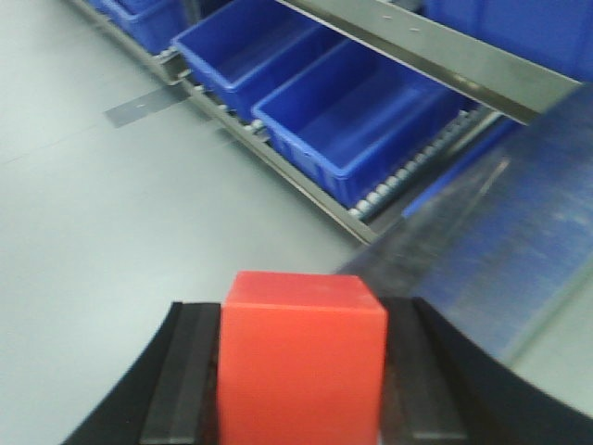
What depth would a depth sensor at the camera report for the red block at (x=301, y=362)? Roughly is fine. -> From the viewpoint of this photo, the red block at (x=301, y=362) is 0.10 m away.
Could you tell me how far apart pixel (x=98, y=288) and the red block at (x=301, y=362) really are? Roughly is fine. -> From pixel (x=98, y=288) to the red block at (x=301, y=362) it is 1.27 m.
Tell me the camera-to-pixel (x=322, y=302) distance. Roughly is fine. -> Pixel (x=322, y=302) has a depth from the camera of 0.10 m.
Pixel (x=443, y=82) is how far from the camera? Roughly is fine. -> From the lens, pixel (x=443, y=82) is about 0.66 m away.
